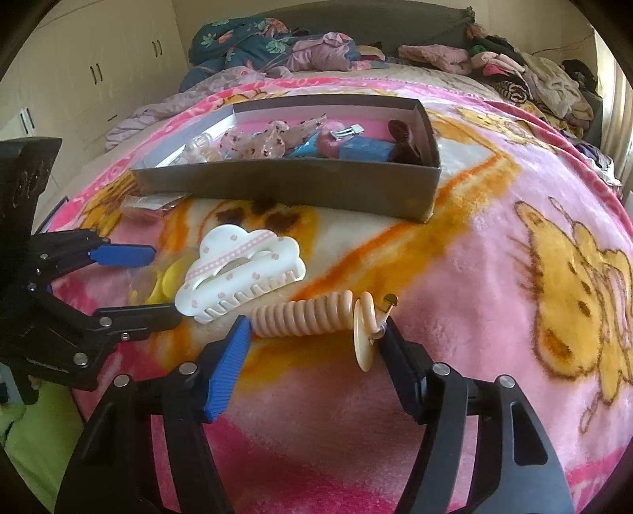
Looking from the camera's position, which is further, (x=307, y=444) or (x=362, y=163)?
(x=362, y=163)

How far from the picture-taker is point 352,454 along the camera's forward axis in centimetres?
7.6

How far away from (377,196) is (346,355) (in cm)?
9.9

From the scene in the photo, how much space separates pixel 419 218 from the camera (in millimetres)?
152

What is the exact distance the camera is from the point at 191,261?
6.01 inches

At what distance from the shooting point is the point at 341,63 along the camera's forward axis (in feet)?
2.849

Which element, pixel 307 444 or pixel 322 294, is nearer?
pixel 307 444

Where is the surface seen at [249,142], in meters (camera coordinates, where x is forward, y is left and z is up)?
(0.199, 0.059, 0.108)

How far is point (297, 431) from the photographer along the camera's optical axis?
0.291ft

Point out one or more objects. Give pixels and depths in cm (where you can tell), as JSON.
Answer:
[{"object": "small clear packet", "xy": [154, 203]}, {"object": "dark open box", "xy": [300, 185], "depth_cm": 16.1}, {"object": "disc", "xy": [362, 336], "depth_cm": 9.6}]

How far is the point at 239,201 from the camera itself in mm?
188

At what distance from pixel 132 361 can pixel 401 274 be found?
0.592 feet

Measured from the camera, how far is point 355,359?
10.7 centimetres

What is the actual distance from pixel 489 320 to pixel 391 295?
5.7cm

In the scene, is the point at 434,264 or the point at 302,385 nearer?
the point at 302,385

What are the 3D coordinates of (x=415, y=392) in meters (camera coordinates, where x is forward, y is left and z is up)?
(0.065, -0.032, -0.043)

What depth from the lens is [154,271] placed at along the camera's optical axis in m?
0.153

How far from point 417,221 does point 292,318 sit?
0.104m
